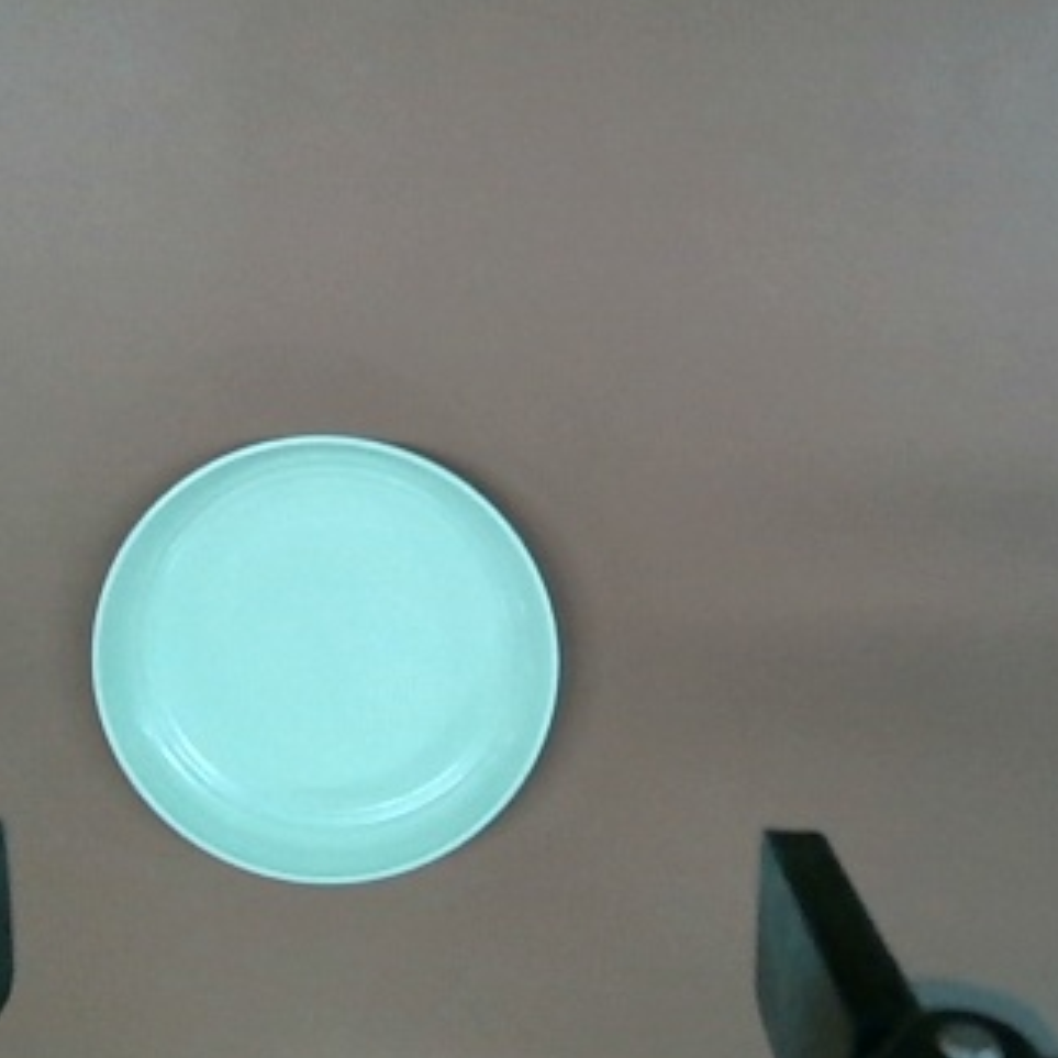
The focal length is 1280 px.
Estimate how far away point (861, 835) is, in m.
0.577
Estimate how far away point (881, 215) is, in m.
0.542
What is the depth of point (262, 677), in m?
0.564
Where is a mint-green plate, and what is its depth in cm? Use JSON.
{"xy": [321, 637], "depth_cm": 56.2}
